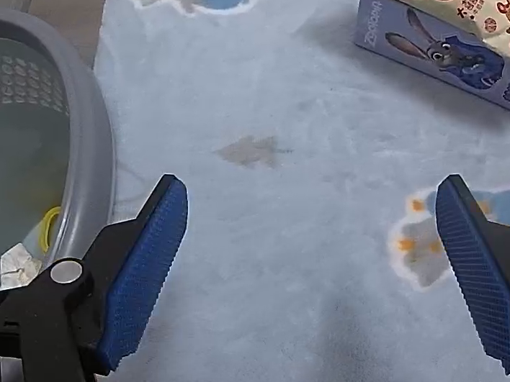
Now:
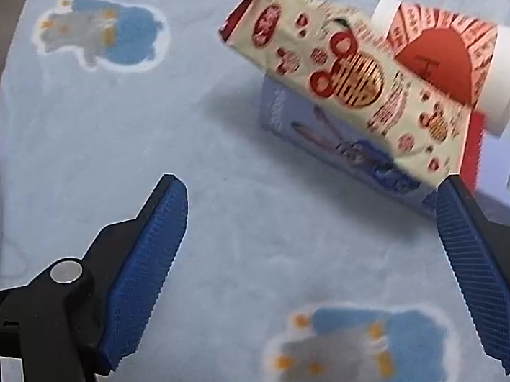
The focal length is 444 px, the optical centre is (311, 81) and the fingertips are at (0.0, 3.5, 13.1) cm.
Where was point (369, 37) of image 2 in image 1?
out of view
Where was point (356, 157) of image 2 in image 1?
[444, 57]
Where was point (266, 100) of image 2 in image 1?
[362, 16]
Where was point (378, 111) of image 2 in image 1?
out of view
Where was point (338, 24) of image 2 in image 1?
out of view
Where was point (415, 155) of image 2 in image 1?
[499, 36]
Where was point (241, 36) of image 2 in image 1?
out of view
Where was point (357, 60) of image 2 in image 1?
out of view
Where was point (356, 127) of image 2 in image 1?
[446, 19]
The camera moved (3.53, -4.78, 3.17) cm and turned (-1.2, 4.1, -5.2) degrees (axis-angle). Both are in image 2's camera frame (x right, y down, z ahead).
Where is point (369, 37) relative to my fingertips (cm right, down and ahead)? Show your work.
In image 1: out of view, so can't triangulate
Estimated depth ~ 17.0 cm
Right of the camera = (x - centre x) * depth / focal length = (369 - 311) * 17.0 / 444 = 2.2 cm
Down from the camera = (y - centre y) * depth / focal length = (37 - 81) * 17.0 / 444 = -1.7 cm
From the fingertips = (right, down, depth) - fingertips = (2.2, -1.7, 17.0) - (0.0, 3.5, 13.1) = (2.2, -5.2, 3.9) cm
Between the fingers? no
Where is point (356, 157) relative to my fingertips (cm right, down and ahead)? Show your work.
In image 1: (444, 57)
Lens distortion: small
Corrected for the turn = (444, 57) rotated by (1.2, -4.1, 5.2) degrees = (412, 59)
Parallax in y = 59 - 157 = -98 px
Pixels from centre = 59 - 81 = -22 px
Depth = (focal length * move down - pixels from centre * move ahead) / parallax = (444 * (-4.78) - (-22) * 3.17) / (-98) = (-2122.32 - (-69.74)) / (-98) = -2052.58 / (-98) = 20.9 cm
Right of the camera = (x - centre x) * depth / focal length = (356 - 311) * 20.9 / 444 = 2.1 cm
Down from the camera = (y - centre y) * depth / focal length = (157 - 81) * 20.9 / 444 = 3.6 cm
From the fingertips = (right, down, depth) - fingertips = (2.1, 3.6, 20.9) - (0.0, 3.5, 13.1) = (2.1, 0.1, 7.8) cm
Between the fingers? no
